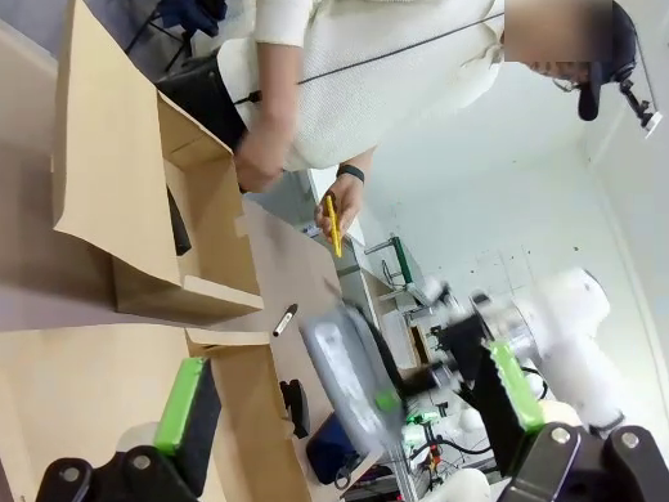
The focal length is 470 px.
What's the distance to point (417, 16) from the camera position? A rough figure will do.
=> Around 0.76 m.
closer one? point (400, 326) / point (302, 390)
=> Point (302, 390).
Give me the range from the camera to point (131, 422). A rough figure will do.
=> Around 0.30 m.
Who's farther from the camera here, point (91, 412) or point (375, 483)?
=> Point (375, 483).
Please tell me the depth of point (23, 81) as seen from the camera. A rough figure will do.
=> Around 0.38 m.
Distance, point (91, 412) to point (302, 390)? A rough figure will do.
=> Around 0.56 m.
